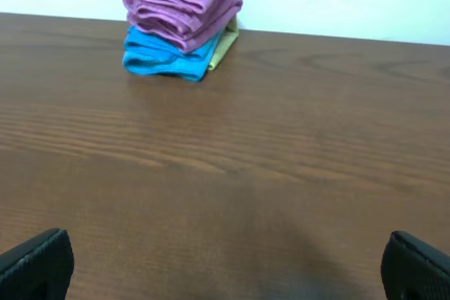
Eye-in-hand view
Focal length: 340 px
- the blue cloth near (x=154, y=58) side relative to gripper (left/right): left
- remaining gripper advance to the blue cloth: 376 millimeters
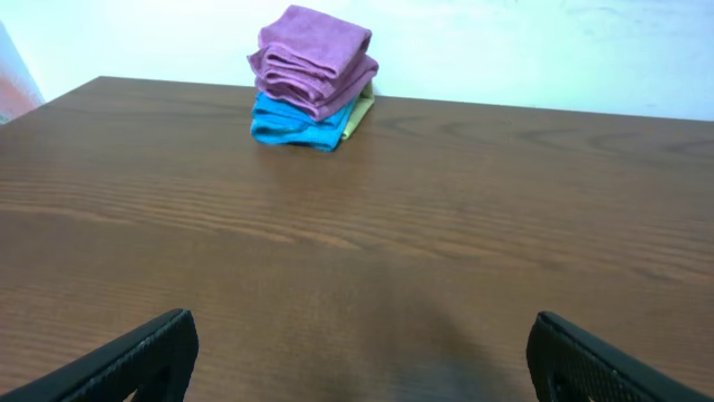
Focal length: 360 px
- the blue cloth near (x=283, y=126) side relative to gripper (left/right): left
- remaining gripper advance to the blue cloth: 376 millimeters
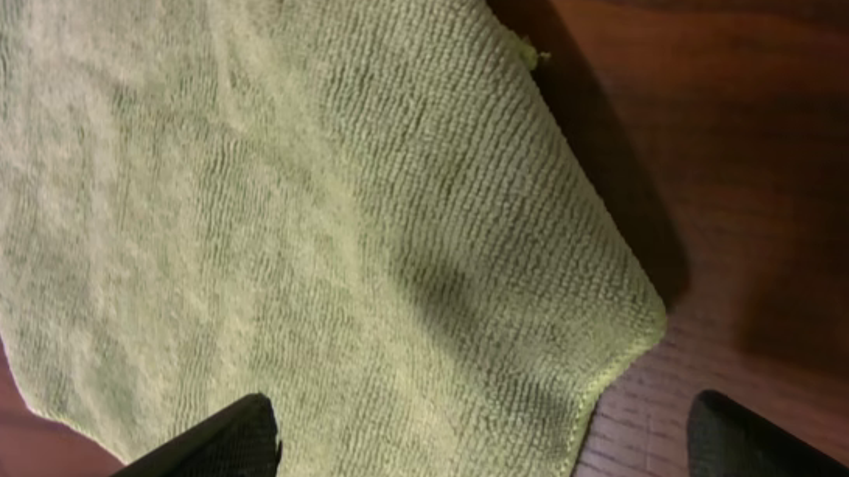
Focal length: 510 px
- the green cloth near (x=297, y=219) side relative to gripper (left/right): left
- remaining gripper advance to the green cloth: 68 millimeters
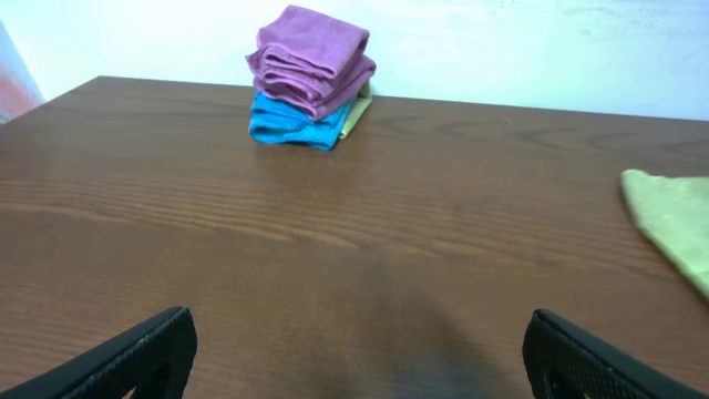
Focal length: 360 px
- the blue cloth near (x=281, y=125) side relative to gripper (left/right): left
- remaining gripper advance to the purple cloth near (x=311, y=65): 358 millimeters
